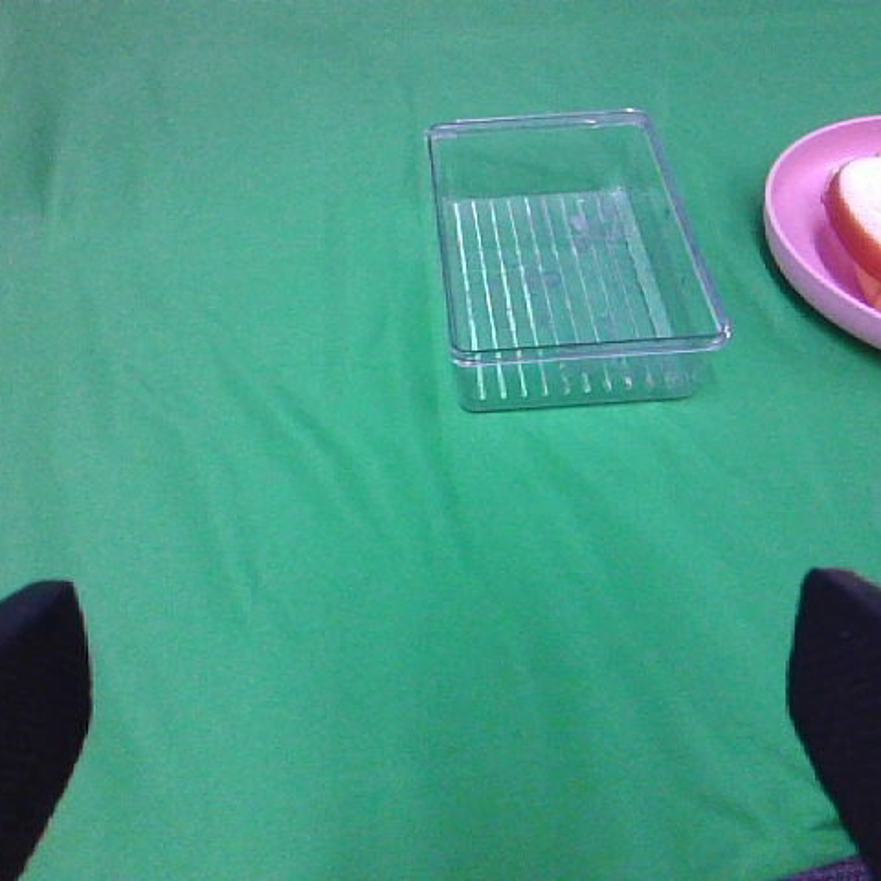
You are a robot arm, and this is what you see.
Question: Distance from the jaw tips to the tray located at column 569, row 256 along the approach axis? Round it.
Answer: 43 centimetres more.

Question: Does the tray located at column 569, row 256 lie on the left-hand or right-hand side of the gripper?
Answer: Right, that's it.

